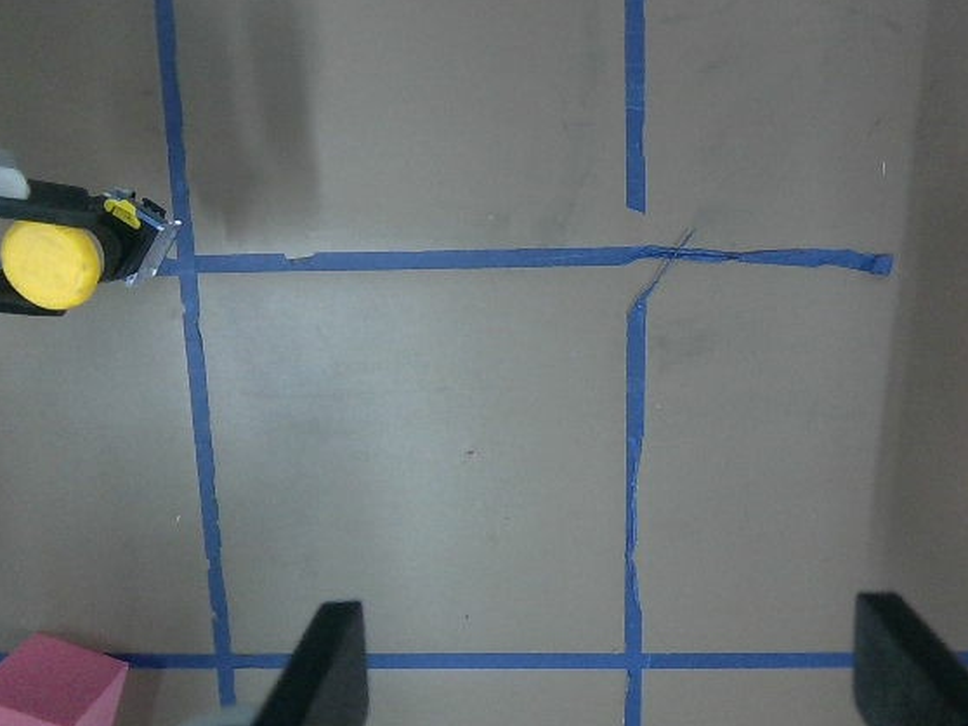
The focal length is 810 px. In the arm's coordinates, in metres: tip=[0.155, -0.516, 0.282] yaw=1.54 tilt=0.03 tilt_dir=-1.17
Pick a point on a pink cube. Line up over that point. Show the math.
Pink cube: at (58, 688)
Going straight down, the gripper lands at: (582, 373)
Gap right in the image ≈ -0.292 m
Gap up in the image ≈ -0.164 m
Image right, in the arm's axes = (cos(yaw), sin(yaw)) = (cos(1.54), sin(1.54)) = (0.031, 1.000)
Image up, in the arm's axes = (-sin(yaw), cos(yaw)) = (-1.000, 0.031)
Move = gap right × image right + gap up × image up = -0.292 × (0.031, 1.000) + (-0.164) × (-1.000, 0.031) = (0.155, -0.297) m
New position = tip + move = (0.155, -0.516) + (0.155, -0.297) = (0.310, -0.813) m
Distance to move = √(0.155² + (-0.297)²) = 0.335 m
Lined up before the move (within 0.02 m)? 0.335 ≥ 0.02, so no
